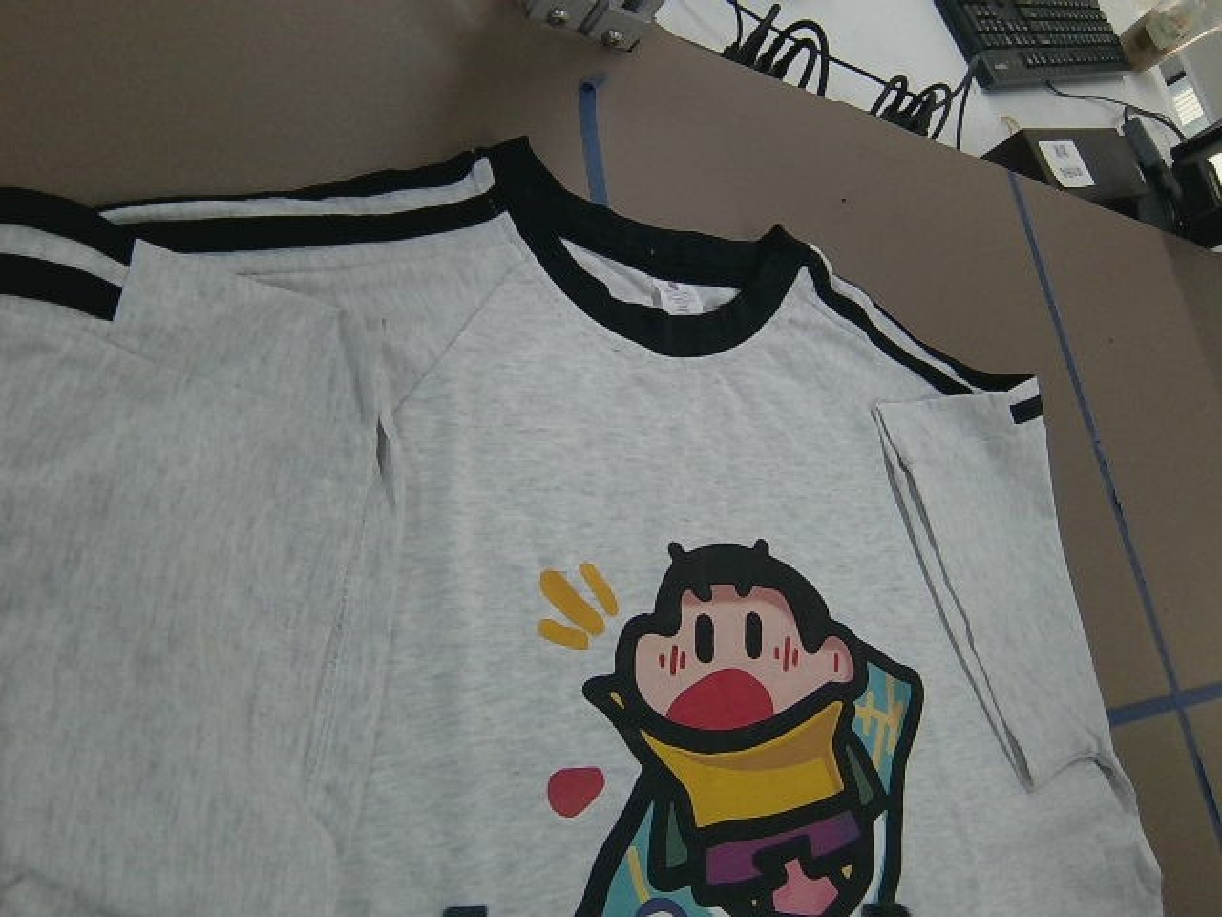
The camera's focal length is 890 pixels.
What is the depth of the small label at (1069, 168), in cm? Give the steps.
Physical size ≈ 5.0 cm
Opposite edges: (1054, 140), (1079, 185)
Apparent size = √((1079 − 1054)² + (185 − 140)²) = 51 px
Depth = focal length × physical size / apparent size = 890 × 5.0 / 51 = 87.3 cm
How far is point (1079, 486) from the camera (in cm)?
58.4
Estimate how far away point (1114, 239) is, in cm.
75.2
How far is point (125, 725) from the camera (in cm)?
24.7
